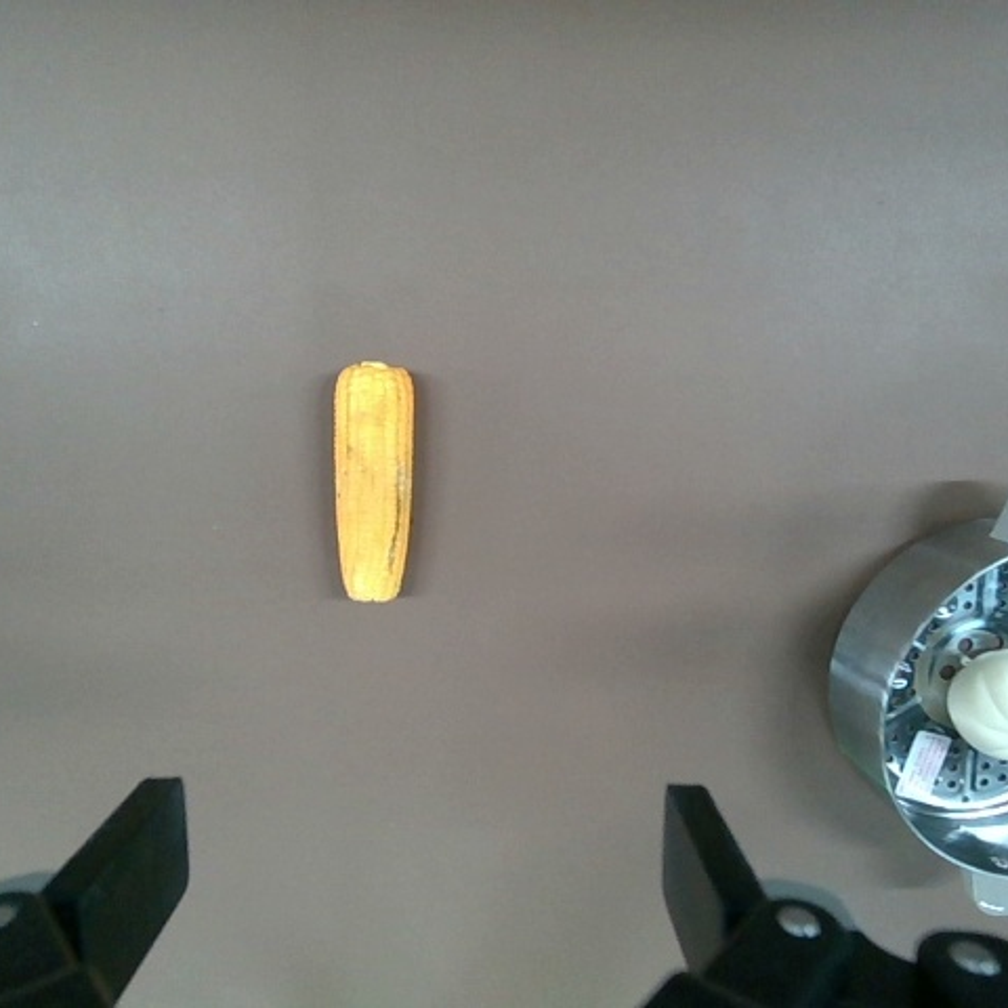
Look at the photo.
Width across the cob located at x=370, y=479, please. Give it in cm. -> I'd estimate 4.9 cm.
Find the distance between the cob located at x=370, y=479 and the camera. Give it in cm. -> Its depth is about 51.0 cm.
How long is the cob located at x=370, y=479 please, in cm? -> Roughly 15.4 cm at its longest.
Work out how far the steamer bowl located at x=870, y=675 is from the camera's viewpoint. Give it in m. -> Its depth is about 0.544 m.
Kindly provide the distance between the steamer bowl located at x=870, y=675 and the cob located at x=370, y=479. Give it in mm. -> roughly 357 mm
